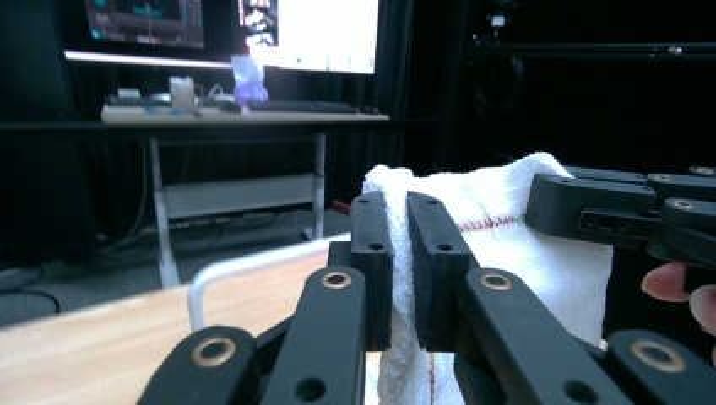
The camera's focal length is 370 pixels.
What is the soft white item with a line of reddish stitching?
A white towel or cloth

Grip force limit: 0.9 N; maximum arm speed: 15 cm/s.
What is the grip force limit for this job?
0.9 N

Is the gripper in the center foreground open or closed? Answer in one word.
Closed

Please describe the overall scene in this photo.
Black gripper jaws are in the foreground by a white towel above a light wooden surface, with another black gripper and part of a hand at the right. In the background, a desk holds a keyboard and other items in front of bright screens. The room behind is mostly dark.

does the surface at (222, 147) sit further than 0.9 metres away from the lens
Yes

